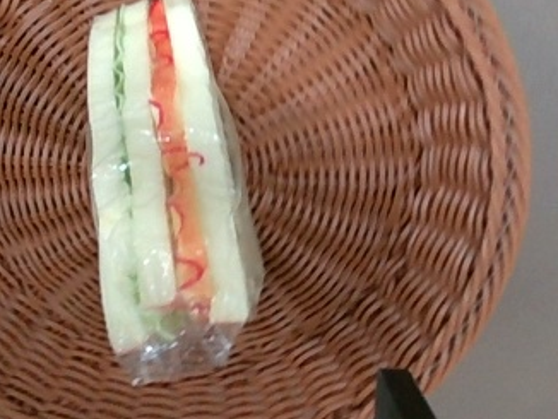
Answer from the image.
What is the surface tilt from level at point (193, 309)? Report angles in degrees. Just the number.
16
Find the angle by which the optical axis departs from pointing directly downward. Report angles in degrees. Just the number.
17
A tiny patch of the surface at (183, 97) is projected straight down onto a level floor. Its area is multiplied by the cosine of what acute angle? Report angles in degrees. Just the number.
42
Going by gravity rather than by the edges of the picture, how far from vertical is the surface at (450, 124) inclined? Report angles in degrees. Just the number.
23
